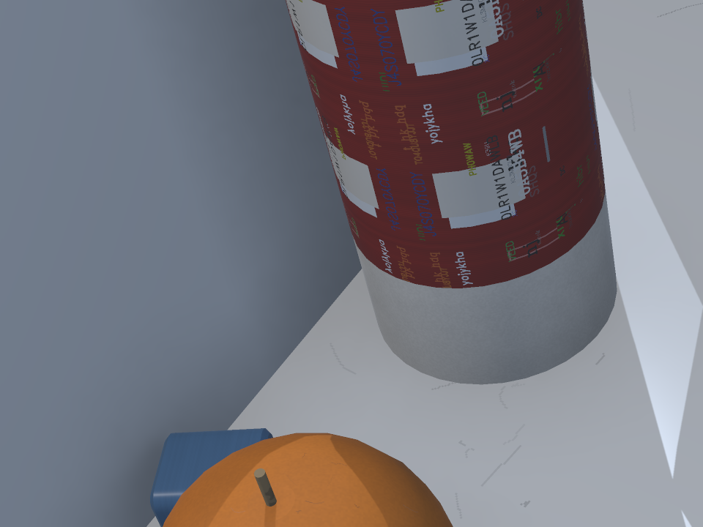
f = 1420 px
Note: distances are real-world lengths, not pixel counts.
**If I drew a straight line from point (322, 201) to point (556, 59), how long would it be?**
Just about 10.8 centimetres.

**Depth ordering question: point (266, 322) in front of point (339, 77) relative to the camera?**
No

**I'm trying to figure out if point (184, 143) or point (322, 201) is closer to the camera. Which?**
It looks like point (184, 143) is nearer.

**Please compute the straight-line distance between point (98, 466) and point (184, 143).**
Approximately 9.0 centimetres.

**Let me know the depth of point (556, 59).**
Its depth is about 35.7 centimetres.

